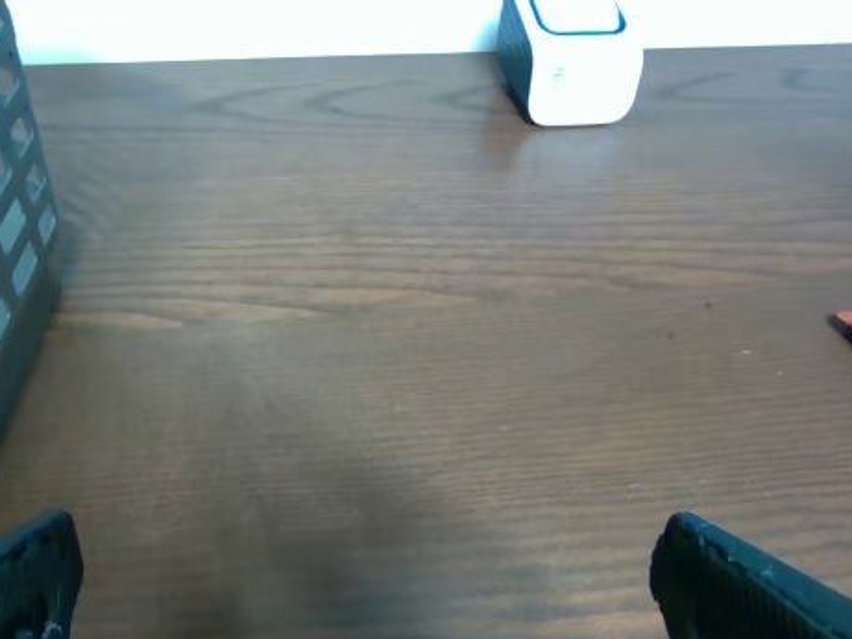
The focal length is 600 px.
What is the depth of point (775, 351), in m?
0.309
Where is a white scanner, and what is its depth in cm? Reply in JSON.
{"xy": [570, 48], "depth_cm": 42.8}
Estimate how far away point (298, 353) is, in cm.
29.8
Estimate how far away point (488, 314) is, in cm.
32.2
